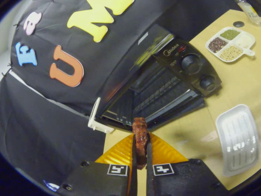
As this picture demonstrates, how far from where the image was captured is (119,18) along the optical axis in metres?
0.411

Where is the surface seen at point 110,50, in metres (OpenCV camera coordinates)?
(-0.115, -0.295, 0.544)

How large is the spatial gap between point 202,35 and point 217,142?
482 millimetres

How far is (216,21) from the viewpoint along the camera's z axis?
254 millimetres

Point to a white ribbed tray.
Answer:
(238, 138)

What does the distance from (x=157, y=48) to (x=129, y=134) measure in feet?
1.392

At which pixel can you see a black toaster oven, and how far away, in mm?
[159,82], 396 mm

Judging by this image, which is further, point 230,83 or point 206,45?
point 206,45

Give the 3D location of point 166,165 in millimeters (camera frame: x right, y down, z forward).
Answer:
(24, 60, 65)

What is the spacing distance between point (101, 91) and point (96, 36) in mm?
413

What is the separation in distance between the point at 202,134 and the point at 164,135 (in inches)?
5.15

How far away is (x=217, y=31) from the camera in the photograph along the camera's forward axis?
0.812 feet

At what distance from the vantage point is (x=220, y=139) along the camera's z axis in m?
0.154

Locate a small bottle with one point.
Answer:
(248, 9)

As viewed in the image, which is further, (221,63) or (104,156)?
(221,63)

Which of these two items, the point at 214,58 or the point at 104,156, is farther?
the point at 214,58

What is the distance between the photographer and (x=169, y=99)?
0.313 meters

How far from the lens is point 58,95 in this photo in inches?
32.20

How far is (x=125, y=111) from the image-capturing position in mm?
400

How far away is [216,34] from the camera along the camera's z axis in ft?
0.786
